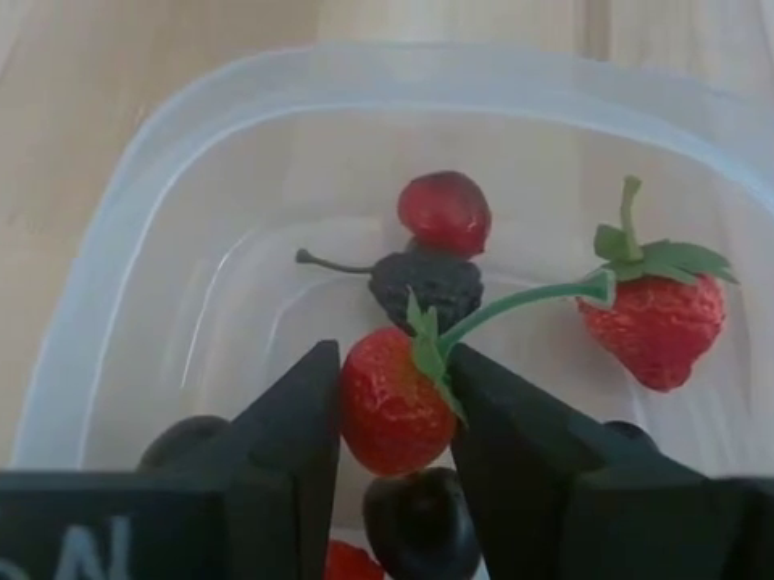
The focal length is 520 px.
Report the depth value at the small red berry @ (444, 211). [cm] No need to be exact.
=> The small red berry @ (444, 211) sits about 13 centimeters away.
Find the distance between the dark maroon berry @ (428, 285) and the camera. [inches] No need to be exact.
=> Close to 5 inches.
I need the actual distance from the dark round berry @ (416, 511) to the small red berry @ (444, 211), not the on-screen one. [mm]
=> About 68 millimeters, straight-line.
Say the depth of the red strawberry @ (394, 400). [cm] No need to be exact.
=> The camera is 9 centimeters from the red strawberry @ (394, 400).
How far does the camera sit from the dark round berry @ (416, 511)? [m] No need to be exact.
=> That's 0.10 meters.
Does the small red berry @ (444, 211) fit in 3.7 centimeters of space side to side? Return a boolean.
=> True
